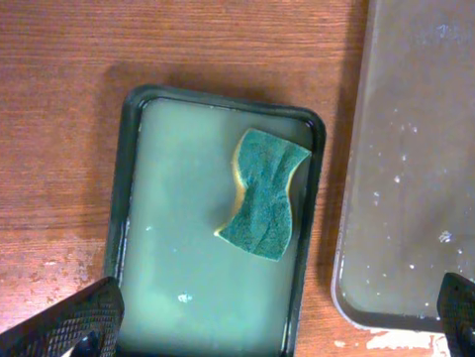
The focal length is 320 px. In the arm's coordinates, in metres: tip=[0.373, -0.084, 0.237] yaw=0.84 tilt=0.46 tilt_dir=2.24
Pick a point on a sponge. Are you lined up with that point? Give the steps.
Sponge: at (262, 193)
Where the gripper would land: (263, 212)
Gap right in the picture ≈ 0.000 m
Gap up in the picture ≈ 0.018 m
Picture right, in the arm's axes = (cos(yaw), sin(yaw)) = (cos(0.84), sin(0.84)) = (0.667, 0.745)
Picture up, in the arm's axes = (-sin(yaw), cos(yaw)) = (-0.745, 0.667)
Move = gap right × picture right + gap up × picture up = 0.000 × (0.667, 0.745) + 0.018 × (-0.745, 0.667) = (-0.013, 0.012) m
Goal = tip + move = (0.373, -0.084) + (-0.013, 0.012) = (0.360, -0.072) m
Length of the move = √((-0.013)² + 0.012²) = 0.018 m
Lined up (within 0.02 m)? 0.018 < 0.02, so yes
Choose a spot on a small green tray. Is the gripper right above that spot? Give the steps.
Small green tray: at (125, 196)
Where the gripper would land: (263, 212)
Gap right in the picture ≈ -0.135 m
Gap up in the picture ≈ 0.014 m
Picture right, in the arm's axes = (cos(yaw), sin(yaw)) = (cos(0.84), sin(0.84)) = (0.667, 0.745)
Picture up, in the arm's axes = (-sin(yaw), cos(yaw)) = (-0.745, 0.667)
Move = gap right × picture right + gap up × picture up = -0.135 × (0.667, 0.745) + 0.014 × (-0.745, 0.667) = (-0.100, -0.091) m
Goal = tip + move = (0.373, -0.084) + (-0.100, -0.091) = (0.273, -0.175) m
Length of the move = √((-0.100)² + (-0.091)²) = 0.135 m
Lined up (within 0.02 m)? 0.135 ≥ 0.02, so no
